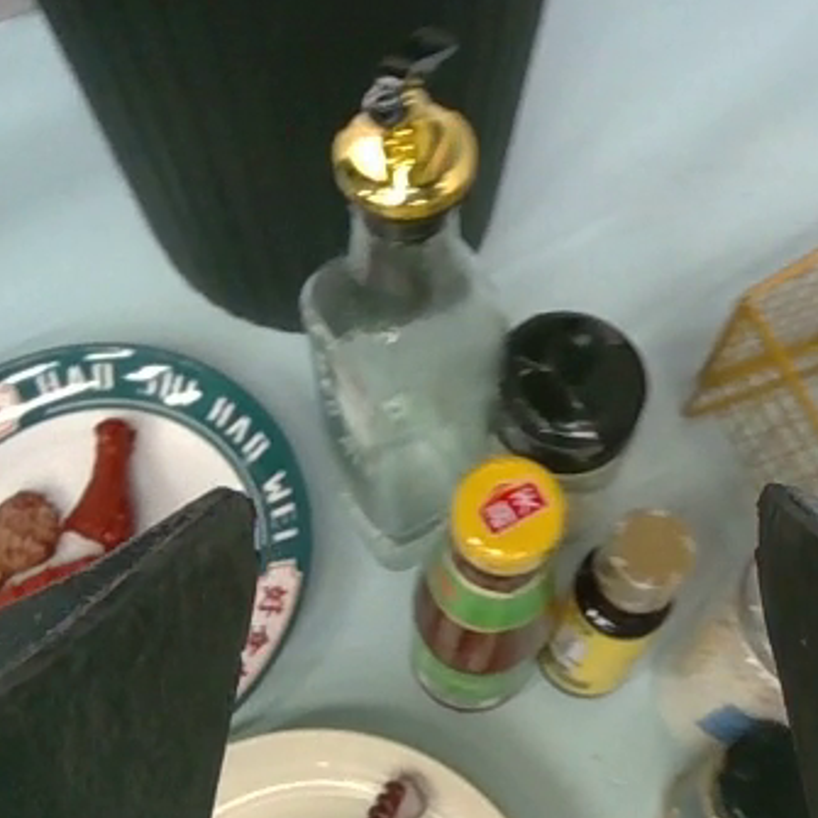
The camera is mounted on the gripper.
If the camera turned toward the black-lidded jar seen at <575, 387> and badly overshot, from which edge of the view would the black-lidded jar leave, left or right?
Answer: Left.
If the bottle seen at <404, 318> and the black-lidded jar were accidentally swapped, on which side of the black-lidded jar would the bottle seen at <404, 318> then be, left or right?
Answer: Right.
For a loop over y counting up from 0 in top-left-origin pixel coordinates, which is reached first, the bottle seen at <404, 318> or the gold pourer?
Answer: The gold pourer.
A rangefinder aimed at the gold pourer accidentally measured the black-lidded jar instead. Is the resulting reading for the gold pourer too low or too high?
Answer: Too high.
